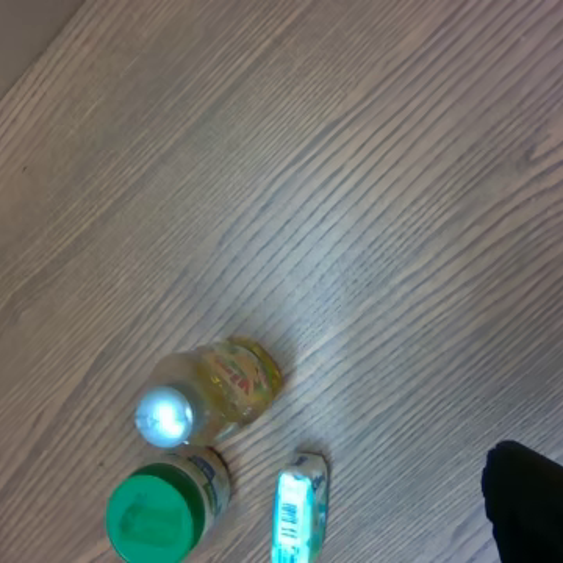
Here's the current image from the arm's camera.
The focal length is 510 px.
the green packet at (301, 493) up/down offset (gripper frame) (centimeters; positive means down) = 20
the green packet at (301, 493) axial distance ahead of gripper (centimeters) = 18
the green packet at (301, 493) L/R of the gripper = right
